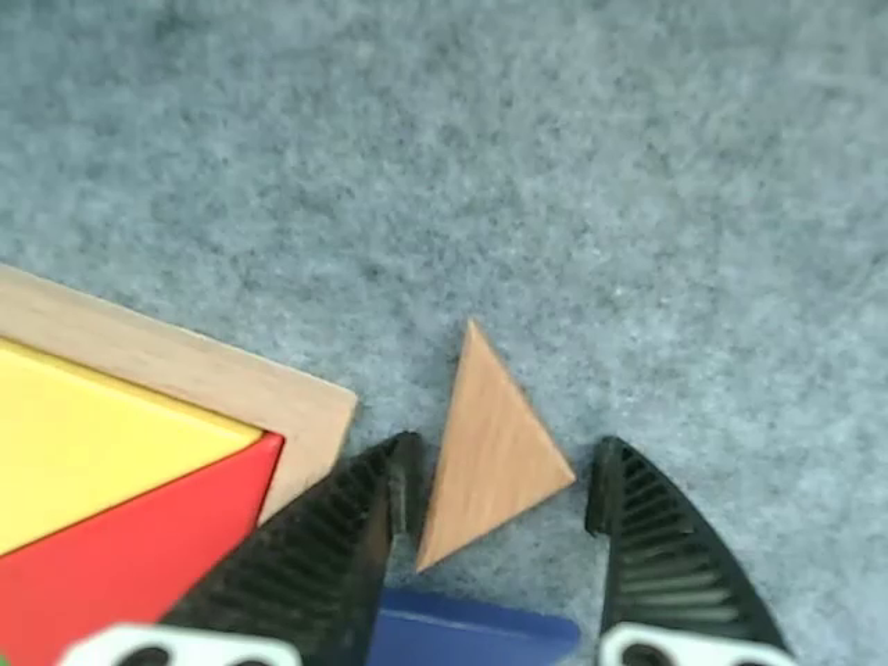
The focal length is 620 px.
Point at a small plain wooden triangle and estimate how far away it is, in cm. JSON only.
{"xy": [494, 443], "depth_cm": 11.1}
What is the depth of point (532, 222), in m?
0.112
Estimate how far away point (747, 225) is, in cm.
11.1
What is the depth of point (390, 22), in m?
0.107
